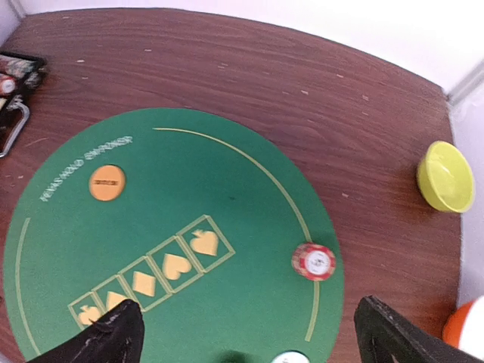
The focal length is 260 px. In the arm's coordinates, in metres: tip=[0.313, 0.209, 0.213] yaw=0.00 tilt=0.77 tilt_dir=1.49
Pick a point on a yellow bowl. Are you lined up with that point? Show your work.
Yellow bowl: pixel (444, 174)
Where the gripper would land, going straight down: (235, 287)
Error right in the picture ≈ 0.348 m
Error up in the picture ≈ 0.142 m
Picture right, in the arm's axes = (cos(yaw), sin(yaw)) = (cos(0.00), sin(0.00)) = (1.000, 0.000)
Picture up, in the arm's axes = (-sin(yaw), cos(yaw)) = (0.000, 1.000)
Move = error right × picture right + error up × picture up = 0.348 × (1.000, 0.000) + 0.142 × (0.000, 1.000) = (0.348, 0.142) m
Goal = tip + move = (0.313, 0.209) + (0.348, 0.142) = (0.661, 0.351) m
Length of the move = √(0.348² + 0.142²) = 0.376 m
Lined up (within 0.02 m)? 0.376 ≥ 0.02, so no
